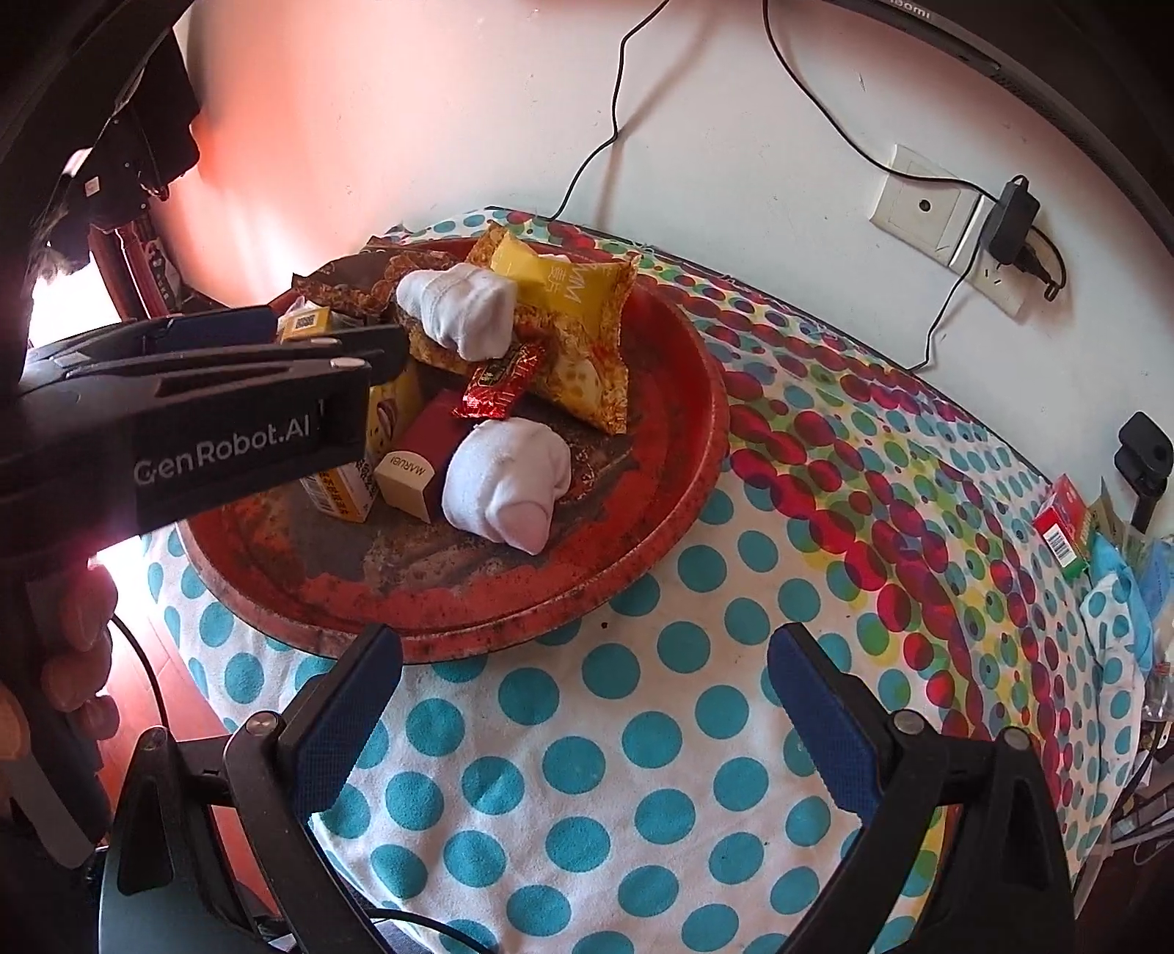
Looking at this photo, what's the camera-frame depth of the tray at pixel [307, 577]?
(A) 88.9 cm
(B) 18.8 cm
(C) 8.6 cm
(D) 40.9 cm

B

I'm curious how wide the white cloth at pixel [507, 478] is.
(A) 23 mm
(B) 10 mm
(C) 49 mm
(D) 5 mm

C

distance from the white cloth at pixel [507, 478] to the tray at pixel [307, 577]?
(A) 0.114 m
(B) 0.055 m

A

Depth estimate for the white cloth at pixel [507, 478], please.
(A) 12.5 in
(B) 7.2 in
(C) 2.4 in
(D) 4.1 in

B

